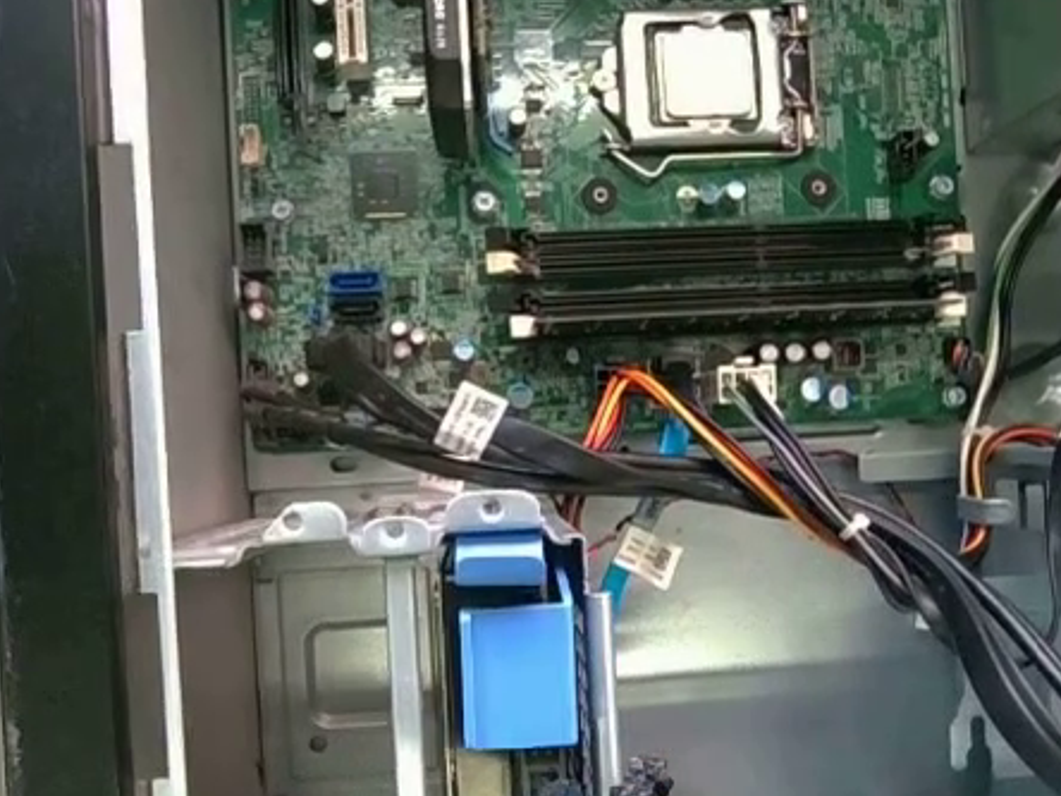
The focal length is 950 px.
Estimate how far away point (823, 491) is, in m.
0.267
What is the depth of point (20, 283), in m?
0.152
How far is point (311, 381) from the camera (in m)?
0.304
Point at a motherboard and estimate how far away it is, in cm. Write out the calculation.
Location: (574, 125)
Edges: (237, 150), (954, 150)
Apparent size = 954 - 237 = 717 px
True size ~ 24.2 cm
Distance from the camera = focal length * true size / apparent size = 950 * 24.2 / 717 = 32.1 cm
